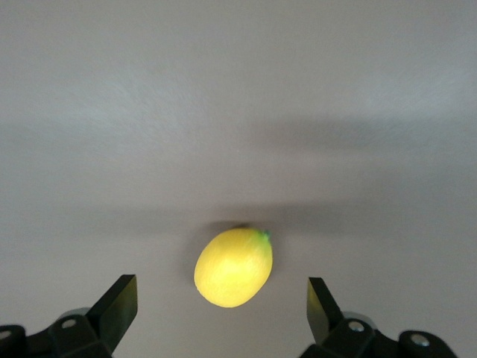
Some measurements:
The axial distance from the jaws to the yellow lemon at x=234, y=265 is 0.07 meters.
